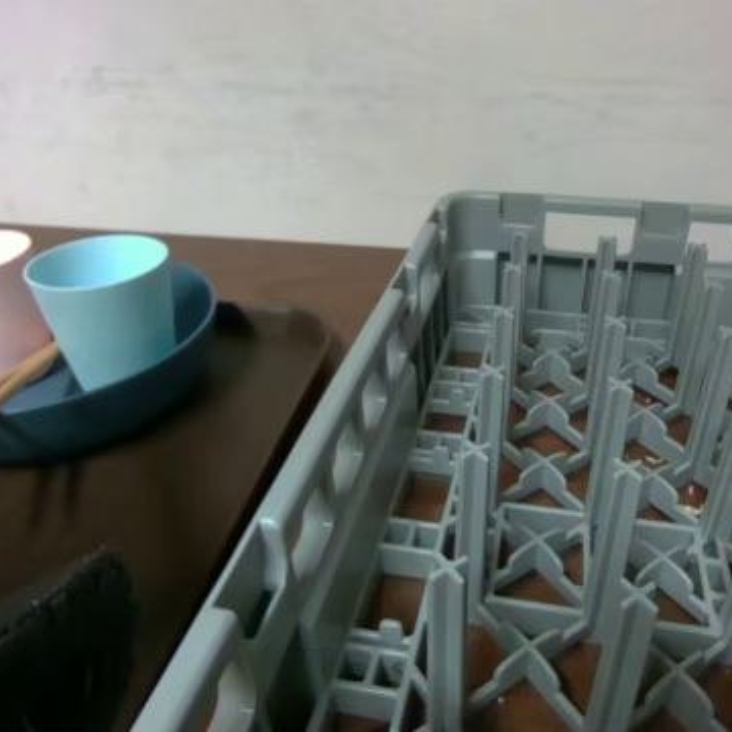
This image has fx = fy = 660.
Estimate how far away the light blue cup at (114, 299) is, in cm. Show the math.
Actual size ~ 6.9 cm
Edges: (53, 331), (169, 272)
Apparent size = sqrt((169 - 53)**2 + (331 - 272)**2) = 130 px
Depth = focal length * actual size / apparent size = 660 * 6.9 / 130 = 35.0 cm
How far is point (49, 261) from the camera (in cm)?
37.6
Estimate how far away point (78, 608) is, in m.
0.08
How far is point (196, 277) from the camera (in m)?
0.43
